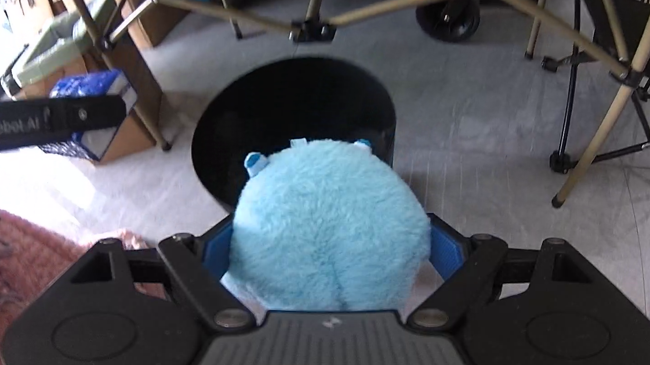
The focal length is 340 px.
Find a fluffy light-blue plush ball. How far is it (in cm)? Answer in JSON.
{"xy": [329, 229], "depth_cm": 10.8}
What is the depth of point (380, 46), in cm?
85.0
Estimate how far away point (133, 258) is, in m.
0.079
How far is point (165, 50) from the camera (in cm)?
100.7
